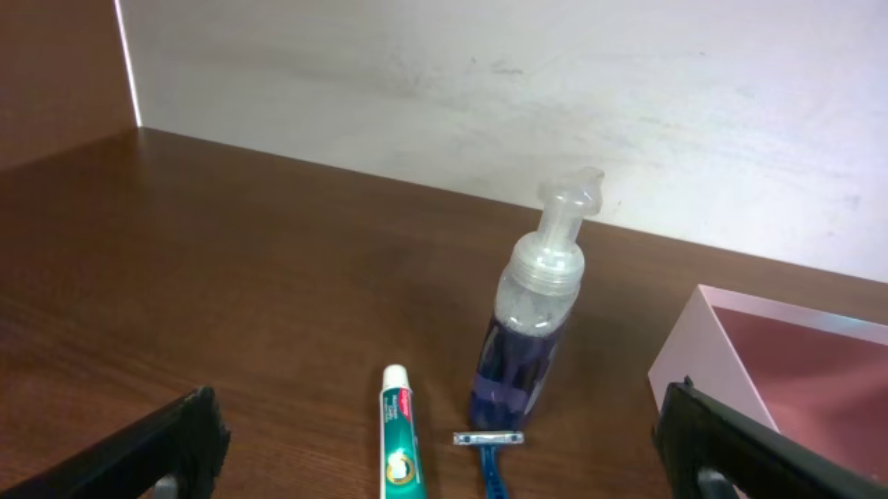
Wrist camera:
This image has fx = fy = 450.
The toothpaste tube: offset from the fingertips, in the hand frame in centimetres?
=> Head 2.1 centimetres to the left, 14.6 centimetres down and 9.7 centimetres forward.
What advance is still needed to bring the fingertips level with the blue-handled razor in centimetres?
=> About 13.3 centimetres along the axis.
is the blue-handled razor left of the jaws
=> No
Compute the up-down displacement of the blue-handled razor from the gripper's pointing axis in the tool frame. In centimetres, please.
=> You need 16.3 centimetres down.
